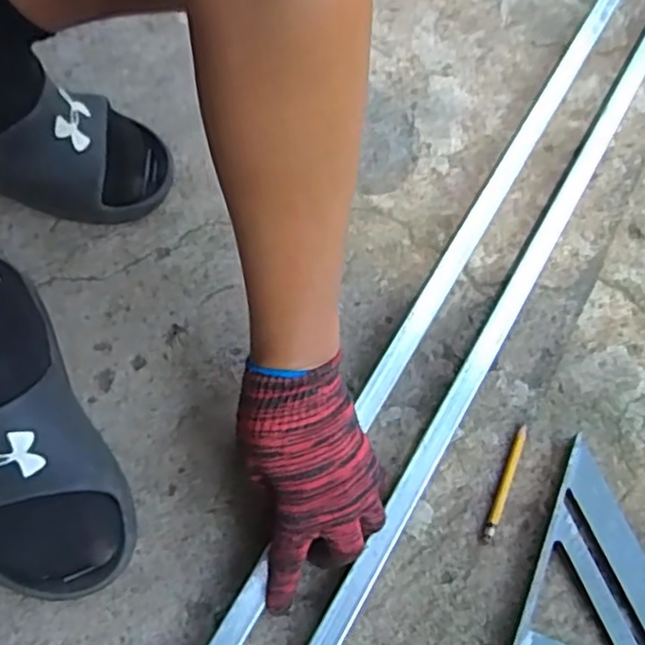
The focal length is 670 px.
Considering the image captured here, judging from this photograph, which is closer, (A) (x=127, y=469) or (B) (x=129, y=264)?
(A) (x=127, y=469)

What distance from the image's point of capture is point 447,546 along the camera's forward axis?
0.484 meters

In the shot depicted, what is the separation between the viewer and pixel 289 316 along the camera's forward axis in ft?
1.336

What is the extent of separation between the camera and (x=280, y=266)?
1.262ft

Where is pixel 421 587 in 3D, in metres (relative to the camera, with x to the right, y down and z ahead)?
(0.072, 0.193, 0.471)

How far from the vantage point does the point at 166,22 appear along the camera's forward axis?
722mm

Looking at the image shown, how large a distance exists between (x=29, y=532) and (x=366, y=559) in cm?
23.3

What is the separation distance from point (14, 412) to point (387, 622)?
0.961ft

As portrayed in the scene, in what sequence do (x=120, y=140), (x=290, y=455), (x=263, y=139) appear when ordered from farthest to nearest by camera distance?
(x=120, y=140)
(x=290, y=455)
(x=263, y=139)

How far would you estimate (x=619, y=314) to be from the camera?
56.3 centimetres

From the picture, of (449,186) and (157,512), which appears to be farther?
(449,186)

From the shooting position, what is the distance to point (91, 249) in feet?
2.006

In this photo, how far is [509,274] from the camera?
577 mm

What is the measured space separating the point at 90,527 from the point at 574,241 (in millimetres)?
461

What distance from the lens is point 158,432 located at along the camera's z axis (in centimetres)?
53.6

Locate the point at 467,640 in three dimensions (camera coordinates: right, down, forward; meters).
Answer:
(0.102, 0.225, 0.452)

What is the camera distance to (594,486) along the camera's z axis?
0.486 m

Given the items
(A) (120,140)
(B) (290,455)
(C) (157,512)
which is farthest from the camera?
(A) (120,140)

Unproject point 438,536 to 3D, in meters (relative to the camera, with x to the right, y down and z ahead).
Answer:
(0.087, 0.161, 0.487)

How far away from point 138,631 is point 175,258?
0.306 m

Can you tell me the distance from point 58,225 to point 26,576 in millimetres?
303

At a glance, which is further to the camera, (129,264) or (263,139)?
(129,264)

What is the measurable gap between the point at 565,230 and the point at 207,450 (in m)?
0.362
